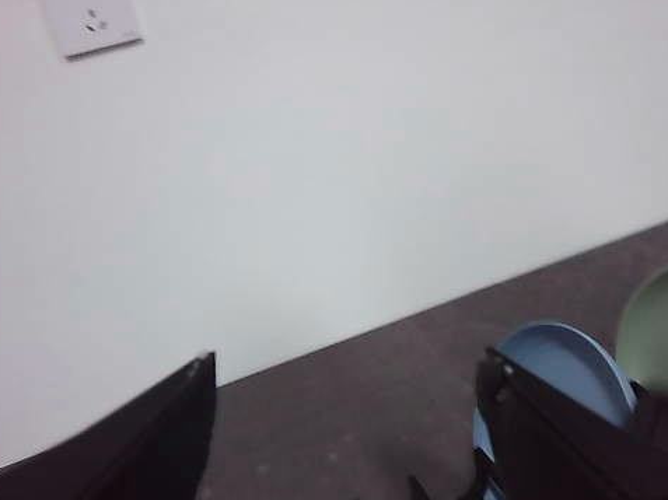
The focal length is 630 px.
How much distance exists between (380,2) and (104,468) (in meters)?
0.79

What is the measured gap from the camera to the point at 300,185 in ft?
2.77

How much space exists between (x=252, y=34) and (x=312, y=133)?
0.465ft

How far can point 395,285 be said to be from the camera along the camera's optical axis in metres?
0.93

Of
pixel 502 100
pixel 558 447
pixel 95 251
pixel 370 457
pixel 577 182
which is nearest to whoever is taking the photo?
pixel 558 447

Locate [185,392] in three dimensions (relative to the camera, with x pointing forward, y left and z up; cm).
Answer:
(11.1, 2.6, -2.5)

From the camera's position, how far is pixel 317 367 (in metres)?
0.89

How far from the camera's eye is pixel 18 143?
0.75m

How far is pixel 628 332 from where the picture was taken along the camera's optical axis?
645 mm

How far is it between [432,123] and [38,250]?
52.8 cm

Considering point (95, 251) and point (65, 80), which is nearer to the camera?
point (65, 80)

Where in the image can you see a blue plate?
(562, 376)

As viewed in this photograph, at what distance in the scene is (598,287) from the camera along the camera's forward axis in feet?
2.91

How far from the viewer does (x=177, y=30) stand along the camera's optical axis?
0.75 metres

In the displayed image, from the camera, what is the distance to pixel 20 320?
2.668ft

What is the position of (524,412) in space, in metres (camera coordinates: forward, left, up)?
(0.106, -0.032, -0.027)

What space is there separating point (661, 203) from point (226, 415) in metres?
0.74

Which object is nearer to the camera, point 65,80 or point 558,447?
point 558,447
